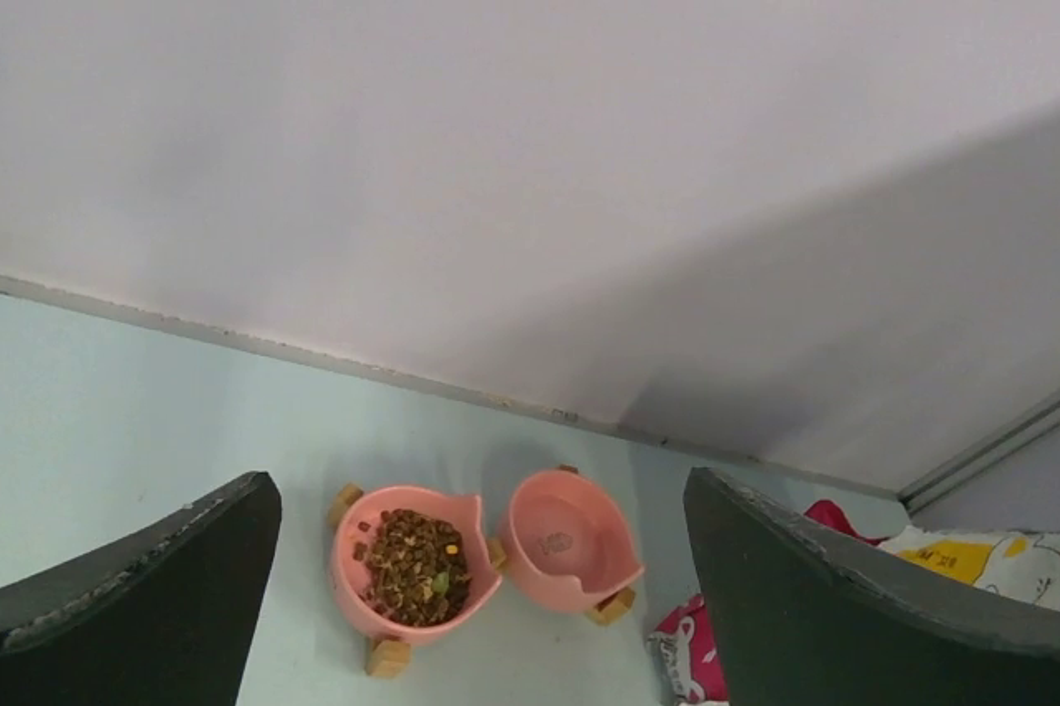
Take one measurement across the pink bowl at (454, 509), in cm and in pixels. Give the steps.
Real span ≈ 13.4 cm
Edges: (333, 554), (501, 577)
Span in the image = √((501 − 333)² + (577 − 554)²) = 170 px
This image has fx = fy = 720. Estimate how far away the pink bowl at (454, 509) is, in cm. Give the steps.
Distance from the camera = focal length × real span ÷ span in the image = 720 × 13.4 ÷ 170 = 56.8 cm
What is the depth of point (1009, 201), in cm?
63.5
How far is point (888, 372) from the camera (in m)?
0.806
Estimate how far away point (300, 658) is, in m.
0.530
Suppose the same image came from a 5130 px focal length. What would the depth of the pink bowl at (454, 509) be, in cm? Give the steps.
Distance from the camera = focal length × real span ÷ span in the image = 5130 × 13.4 ÷ 170 = 404.4 cm
